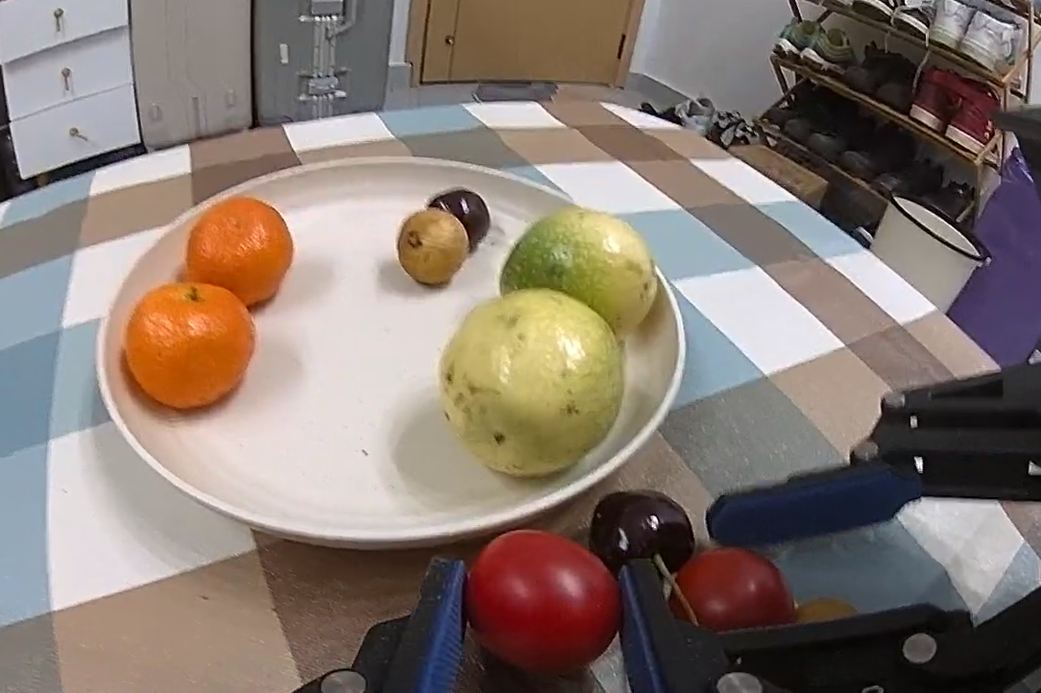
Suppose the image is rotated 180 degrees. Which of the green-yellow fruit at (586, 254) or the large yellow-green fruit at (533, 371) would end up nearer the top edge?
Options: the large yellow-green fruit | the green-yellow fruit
the large yellow-green fruit
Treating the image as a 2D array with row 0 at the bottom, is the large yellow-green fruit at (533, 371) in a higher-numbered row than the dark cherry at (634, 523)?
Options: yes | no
yes
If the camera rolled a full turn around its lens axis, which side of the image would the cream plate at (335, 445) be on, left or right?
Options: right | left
left
